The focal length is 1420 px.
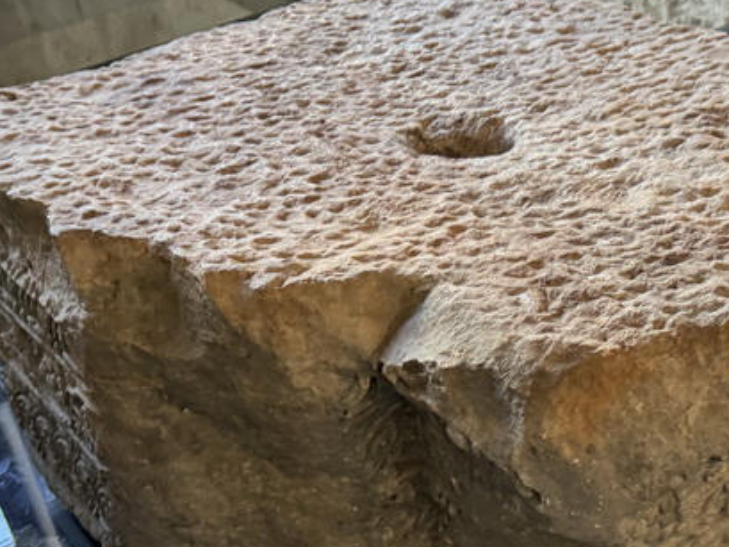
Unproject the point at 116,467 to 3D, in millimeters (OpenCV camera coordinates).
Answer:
(-312, 247, 1838)

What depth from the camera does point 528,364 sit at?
53.9 inches

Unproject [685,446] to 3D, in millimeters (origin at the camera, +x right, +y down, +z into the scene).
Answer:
(319, 172, 1385)

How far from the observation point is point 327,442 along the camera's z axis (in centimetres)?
165

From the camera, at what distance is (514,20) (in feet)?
7.02

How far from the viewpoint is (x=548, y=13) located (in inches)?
84.4

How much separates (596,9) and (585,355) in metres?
0.94

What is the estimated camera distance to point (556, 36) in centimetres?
207

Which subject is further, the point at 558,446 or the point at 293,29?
the point at 293,29

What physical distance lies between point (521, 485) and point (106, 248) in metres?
0.56

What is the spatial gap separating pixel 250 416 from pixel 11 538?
2.29ft

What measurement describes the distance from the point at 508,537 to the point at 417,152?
53 centimetres

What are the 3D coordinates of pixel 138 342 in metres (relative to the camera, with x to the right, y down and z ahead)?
(-0.26, 0.08, 1.67)

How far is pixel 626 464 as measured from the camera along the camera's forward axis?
1.37 metres

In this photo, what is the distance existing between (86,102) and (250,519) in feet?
2.08

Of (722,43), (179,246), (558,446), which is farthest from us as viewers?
(722,43)

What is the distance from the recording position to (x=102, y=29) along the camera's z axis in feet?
12.8

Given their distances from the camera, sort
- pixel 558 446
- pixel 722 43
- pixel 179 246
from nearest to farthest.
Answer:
pixel 558 446 < pixel 179 246 < pixel 722 43

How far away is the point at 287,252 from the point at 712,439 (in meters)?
0.51

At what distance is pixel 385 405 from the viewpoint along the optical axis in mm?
1637

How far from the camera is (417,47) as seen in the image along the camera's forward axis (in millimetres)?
2088

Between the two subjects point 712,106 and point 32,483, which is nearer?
point 712,106

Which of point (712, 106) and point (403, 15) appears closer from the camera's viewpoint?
point (712, 106)
